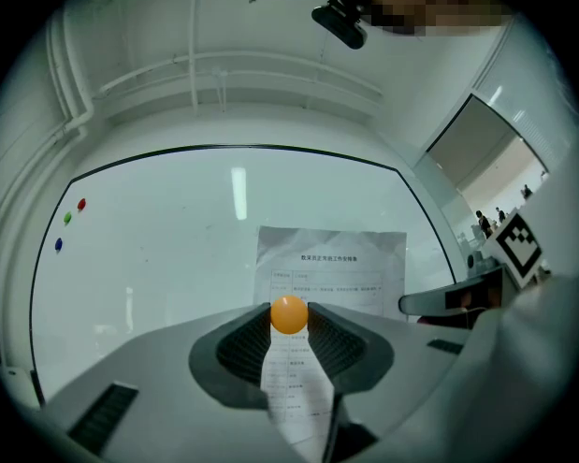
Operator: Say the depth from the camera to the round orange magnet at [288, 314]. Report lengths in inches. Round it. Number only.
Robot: 4
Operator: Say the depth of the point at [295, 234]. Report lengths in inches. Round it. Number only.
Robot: 8
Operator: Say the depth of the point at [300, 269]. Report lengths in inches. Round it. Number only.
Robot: 7
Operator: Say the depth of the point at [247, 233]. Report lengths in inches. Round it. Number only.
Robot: 8
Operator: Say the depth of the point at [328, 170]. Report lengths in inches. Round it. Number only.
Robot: 13
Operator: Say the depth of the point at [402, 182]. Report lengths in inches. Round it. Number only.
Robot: 17
